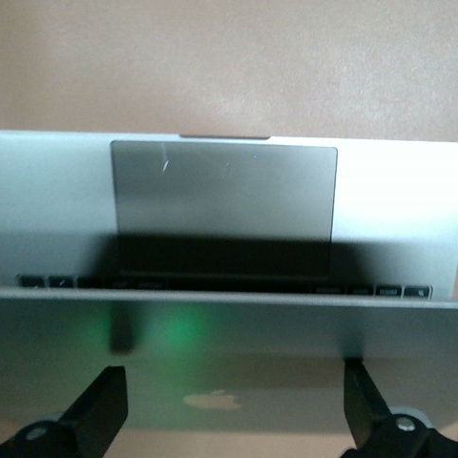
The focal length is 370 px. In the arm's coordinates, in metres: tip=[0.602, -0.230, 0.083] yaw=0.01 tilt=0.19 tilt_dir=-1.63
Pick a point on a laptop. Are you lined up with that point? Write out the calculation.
Laptop: pixel (91, 210)
Spot straight below the gripper: (237, 372)
Offset right in the picture ≈ -0.096 m
Offset up in the picture ≈ 0.057 m
Picture right, in the arm's axes = (cos(yaw), sin(yaw)) = (cos(0.01), sin(0.01)) = (1.000, 0.010)
Picture up, in the arm's axes = (-sin(yaw), cos(yaw)) = (-0.010, 1.000)
Move = offset right × picture right + offset up × picture up = -0.096 × (1.000, 0.010) + 0.057 × (-0.010, 1.000) = (-0.097, 0.056) m
Goal = tip + move = (0.602, -0.230) + (-0.097, 0.056) = (0.505, -0.174) m
Distance to move = √((-0.097)² + 0.056²) = 0.112 m
Lined up (within 0.02 m)? 0.112 ≥ 0.02, so no
